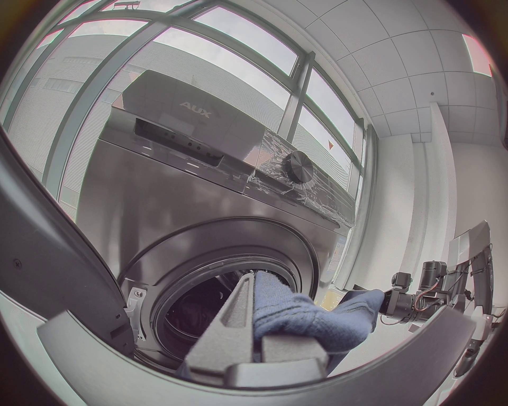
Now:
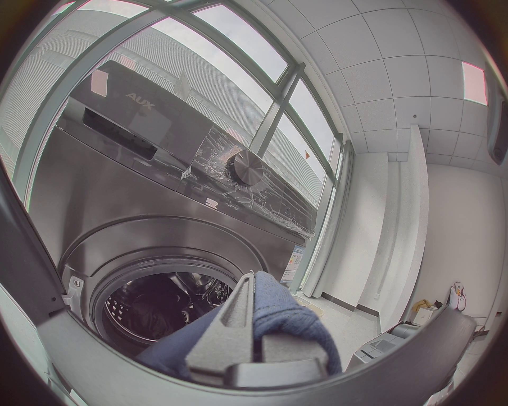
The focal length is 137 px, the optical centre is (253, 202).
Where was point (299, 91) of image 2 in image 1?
[314, 80]
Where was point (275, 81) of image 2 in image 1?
[288, 74]
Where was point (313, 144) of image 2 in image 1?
[336, 133]
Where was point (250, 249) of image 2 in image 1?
[304, 242]
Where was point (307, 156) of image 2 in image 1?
[331, 146]
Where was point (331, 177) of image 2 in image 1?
[357, 165]
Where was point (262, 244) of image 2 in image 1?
[313, 237]
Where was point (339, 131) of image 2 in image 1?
[359, 116]
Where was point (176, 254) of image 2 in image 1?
[242, 253]
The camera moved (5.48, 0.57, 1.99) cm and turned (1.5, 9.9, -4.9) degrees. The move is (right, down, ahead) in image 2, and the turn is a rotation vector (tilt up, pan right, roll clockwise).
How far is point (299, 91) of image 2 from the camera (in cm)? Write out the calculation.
Same point in image 1: (314, 80)
Lens distortion: too large to triangulate
Estimated depth ≈ 140.5 cm
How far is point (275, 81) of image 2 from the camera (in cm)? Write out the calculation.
Same point in image 1: (288, 74)
Lens distortion: too large to triangulate
Estimated depth ≈ 120.4 cm
